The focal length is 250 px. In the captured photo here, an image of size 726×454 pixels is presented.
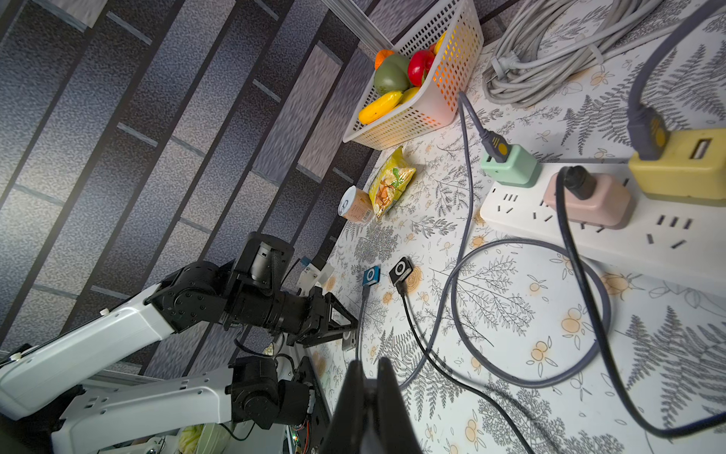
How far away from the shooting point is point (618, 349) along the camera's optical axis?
194 millimetres

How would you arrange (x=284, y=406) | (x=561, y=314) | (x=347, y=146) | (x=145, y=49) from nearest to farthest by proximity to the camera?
(x=561, y=314) → (x=284, y=406) → (x=145, y=49) → (x=347, y=146)

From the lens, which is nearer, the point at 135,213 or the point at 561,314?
the point at 561,314

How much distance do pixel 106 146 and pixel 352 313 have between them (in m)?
0.602

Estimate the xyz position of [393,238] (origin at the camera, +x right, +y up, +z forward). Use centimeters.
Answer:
(5.4, -1.8, 49.8)

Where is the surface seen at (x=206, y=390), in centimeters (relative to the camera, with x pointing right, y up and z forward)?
(-24.4, -23.0, 38.7)

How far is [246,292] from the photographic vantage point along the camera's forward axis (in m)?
0.369

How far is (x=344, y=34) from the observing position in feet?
2.276

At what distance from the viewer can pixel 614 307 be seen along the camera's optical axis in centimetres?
20.5

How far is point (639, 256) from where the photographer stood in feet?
0.611

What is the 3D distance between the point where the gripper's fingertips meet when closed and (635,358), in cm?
22.0

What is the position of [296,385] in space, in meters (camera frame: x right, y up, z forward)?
(-0.129, -0.270, 0.469)

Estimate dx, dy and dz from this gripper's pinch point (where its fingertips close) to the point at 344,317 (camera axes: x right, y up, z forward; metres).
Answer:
(-0.043, -0.110, 0.395)

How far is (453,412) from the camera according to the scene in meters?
0.274

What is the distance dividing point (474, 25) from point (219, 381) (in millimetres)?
736

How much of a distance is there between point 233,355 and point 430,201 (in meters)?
0.680

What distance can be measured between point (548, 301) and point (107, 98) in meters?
0.812

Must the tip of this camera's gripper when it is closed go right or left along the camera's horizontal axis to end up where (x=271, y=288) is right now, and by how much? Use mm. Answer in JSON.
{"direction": "left", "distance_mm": 144}

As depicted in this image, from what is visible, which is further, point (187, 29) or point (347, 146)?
point (347, 146)

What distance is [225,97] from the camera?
60.0cm

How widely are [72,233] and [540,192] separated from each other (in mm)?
838

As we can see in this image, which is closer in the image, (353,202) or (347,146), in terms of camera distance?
(353,202)

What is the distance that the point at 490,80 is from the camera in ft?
1.369

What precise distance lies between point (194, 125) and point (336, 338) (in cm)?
54.7

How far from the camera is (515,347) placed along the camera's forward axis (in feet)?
0.827

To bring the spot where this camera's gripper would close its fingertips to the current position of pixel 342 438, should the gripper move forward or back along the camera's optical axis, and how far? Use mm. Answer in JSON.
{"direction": "back", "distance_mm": 34}

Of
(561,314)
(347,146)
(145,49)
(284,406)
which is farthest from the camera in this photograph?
(347,146)
